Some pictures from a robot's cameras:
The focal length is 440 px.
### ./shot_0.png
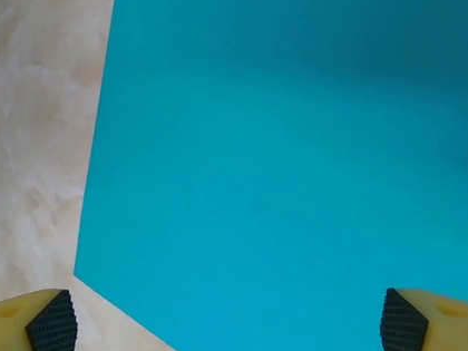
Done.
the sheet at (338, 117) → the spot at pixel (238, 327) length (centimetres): 9.4
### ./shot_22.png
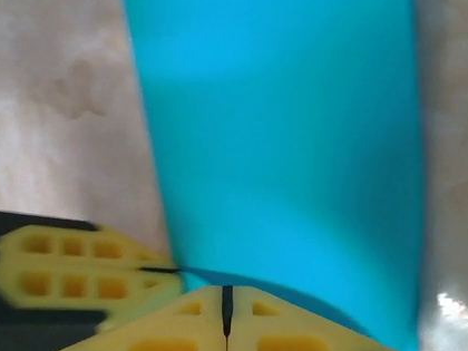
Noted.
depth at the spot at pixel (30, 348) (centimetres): 12.5
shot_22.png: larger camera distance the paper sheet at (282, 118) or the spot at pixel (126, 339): paper sheet at (282, 118)
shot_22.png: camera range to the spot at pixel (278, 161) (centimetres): 11.7
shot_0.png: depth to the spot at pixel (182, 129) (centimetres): 18.3
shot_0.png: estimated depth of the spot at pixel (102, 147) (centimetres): 21.2
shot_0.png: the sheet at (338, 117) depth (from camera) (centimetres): 14.7
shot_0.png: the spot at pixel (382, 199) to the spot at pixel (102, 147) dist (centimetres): 13.3
